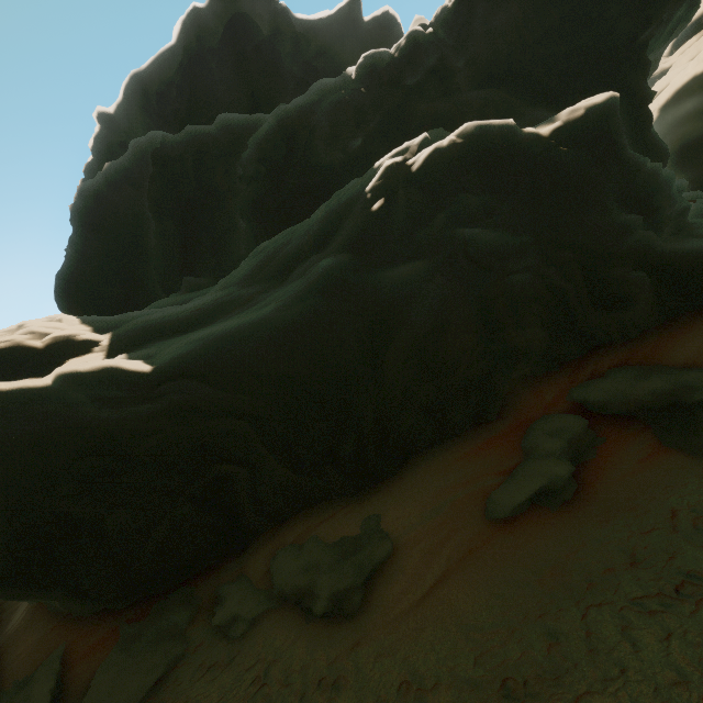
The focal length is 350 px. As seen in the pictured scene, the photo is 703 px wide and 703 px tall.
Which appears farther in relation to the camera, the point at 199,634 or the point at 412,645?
the point at 199,634

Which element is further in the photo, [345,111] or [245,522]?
[345,111]

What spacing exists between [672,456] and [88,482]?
49.4 feet

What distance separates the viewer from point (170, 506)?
10359mm

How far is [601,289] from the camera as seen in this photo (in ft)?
34.9

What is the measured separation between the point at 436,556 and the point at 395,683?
236 centimetres

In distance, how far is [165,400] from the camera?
9203 millimetres

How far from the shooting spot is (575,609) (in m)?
6.33

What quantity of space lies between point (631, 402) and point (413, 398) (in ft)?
19.8

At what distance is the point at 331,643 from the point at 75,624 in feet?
27.9

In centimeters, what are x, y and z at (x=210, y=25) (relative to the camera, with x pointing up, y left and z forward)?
(3663, 1587, 3953)

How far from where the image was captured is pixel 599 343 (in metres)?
11.9

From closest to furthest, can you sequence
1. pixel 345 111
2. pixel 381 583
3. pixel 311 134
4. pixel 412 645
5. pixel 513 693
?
pixel 513 693, pixel 412 645, pixel 381 583, pixel 345 111, pixel 311 134

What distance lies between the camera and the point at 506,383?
11734 millimetres

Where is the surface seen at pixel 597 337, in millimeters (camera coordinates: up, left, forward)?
(461, -8234, 11789)

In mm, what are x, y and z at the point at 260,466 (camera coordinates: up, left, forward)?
(-3564, 2814, 10914)

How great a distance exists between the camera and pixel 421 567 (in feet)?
25.9

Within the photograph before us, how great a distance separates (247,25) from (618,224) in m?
47.7

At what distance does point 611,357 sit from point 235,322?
1176 cm

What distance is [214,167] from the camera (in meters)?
25.1

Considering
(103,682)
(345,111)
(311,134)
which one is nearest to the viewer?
(103,682)

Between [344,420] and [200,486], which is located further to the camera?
[200,486]

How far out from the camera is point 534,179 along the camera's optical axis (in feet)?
33.7
